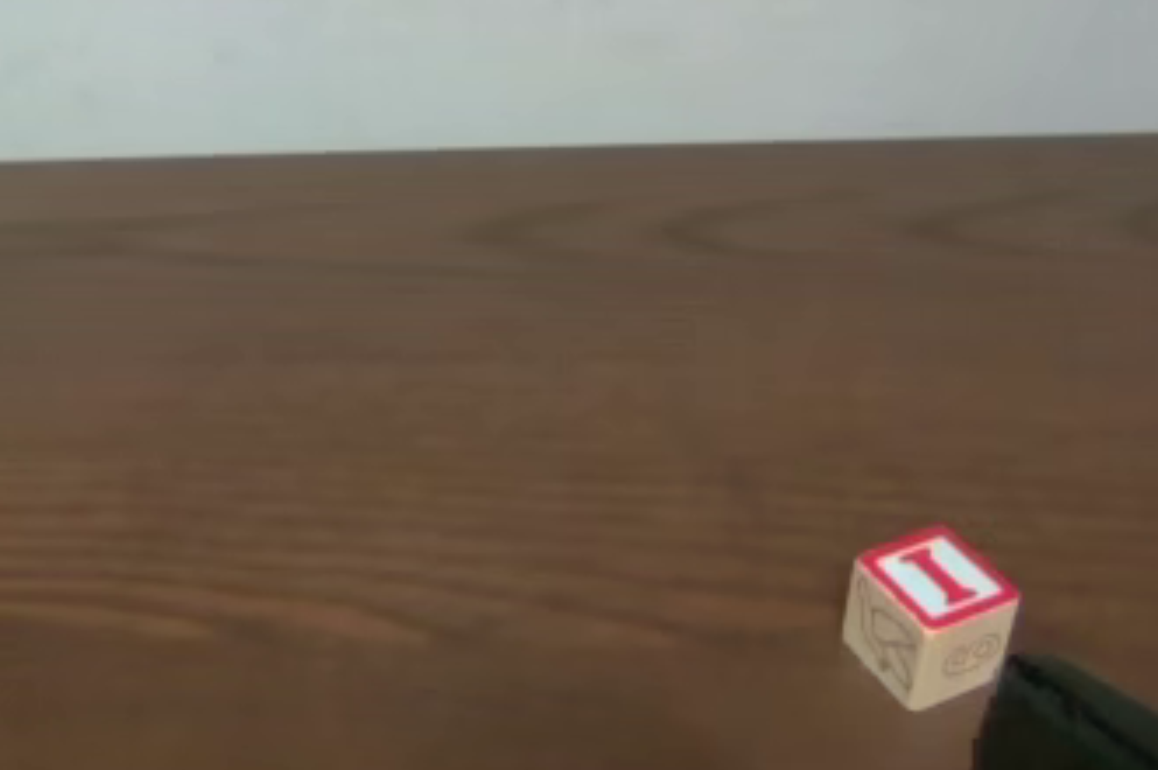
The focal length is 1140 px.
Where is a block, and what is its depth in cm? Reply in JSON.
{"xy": [932, 607], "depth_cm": 28.1}
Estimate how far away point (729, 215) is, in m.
0.54
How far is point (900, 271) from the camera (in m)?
0.48
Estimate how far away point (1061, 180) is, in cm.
54.9
